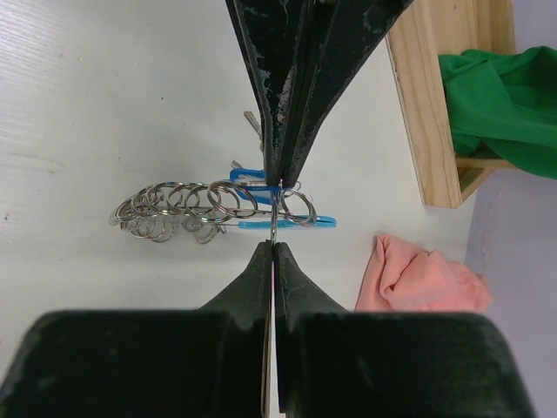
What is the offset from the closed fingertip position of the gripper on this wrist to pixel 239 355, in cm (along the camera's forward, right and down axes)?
(-10.2, -0.4, 0.4)

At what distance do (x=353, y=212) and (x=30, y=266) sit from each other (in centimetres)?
32.5

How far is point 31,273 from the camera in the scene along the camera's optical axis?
0.233 m

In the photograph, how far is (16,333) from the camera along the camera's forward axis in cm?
23.2

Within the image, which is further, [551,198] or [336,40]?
[551,198]

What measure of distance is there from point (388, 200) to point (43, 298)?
389 millimetres

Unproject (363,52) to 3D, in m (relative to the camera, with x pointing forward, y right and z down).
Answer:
(0.087, 0.022, -0.040)

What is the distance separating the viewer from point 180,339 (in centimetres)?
3.3

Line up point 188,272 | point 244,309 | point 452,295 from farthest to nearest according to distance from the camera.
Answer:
point 452,295, point 188,272, point 244,309

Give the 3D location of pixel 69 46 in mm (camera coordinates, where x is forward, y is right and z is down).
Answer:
(230, -143, -112)

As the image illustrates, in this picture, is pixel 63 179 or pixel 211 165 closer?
pixel 63 179

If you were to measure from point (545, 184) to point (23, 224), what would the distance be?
69.0 cm

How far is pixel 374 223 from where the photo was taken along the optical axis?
44.4cm

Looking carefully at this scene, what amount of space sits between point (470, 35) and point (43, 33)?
0.564m

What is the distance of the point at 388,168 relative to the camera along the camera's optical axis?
44.9 centimetres

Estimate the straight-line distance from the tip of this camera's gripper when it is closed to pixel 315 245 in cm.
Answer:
24.1

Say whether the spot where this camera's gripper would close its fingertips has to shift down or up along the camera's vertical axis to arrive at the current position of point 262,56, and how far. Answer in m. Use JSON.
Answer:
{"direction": "up", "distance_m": 0.057}

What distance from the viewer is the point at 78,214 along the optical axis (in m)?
0.245

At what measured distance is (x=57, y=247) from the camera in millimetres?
240

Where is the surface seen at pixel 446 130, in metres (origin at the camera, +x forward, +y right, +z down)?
(0.426, 0.213, -0.101)

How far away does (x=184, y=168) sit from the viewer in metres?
0.287

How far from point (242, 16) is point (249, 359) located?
0.073 m

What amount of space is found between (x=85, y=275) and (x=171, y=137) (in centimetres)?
12.5

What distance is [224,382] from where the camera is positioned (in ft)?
0.122

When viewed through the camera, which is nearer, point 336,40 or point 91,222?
point 336,40

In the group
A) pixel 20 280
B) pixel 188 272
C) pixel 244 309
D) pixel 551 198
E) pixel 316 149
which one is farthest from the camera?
pixel 551 198

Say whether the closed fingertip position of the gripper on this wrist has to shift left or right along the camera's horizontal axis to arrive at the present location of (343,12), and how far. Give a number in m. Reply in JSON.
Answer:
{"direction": "right", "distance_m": 0.017}
